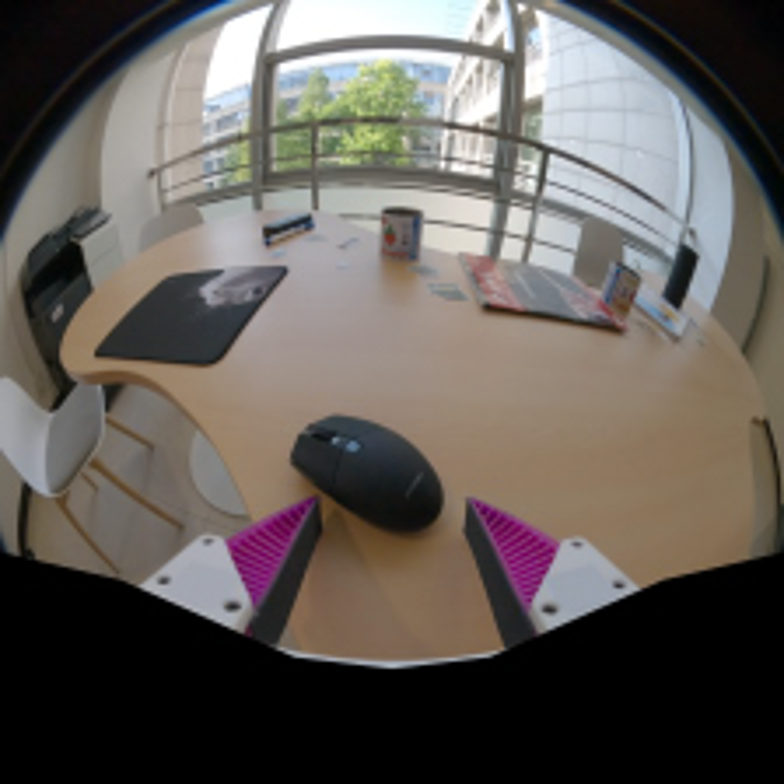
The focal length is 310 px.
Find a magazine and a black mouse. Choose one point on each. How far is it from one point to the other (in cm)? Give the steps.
Magazine: at (533, 288), depth ≈ 44.7 cm
Black mouse: at (365, 467), depth ≈ 18.4 cm
Difference in the image plane ≈ 32.8 cm
Depth difference = 44.7 − 18.4 = 26.3 cm
Distance = √(difference in the image plane² + depth difference²) = √(32.8² + 26.3²) = 42.0 cm
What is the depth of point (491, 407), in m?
0.27
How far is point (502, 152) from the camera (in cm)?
125.1
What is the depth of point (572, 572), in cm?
7.6
